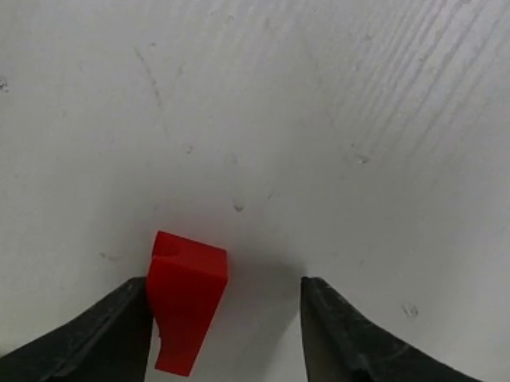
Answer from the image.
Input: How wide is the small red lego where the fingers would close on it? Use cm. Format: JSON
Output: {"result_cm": 1.7}
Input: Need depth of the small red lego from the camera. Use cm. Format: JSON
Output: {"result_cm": 13.5}
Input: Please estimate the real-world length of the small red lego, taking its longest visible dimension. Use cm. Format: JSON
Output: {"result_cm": 3.6}
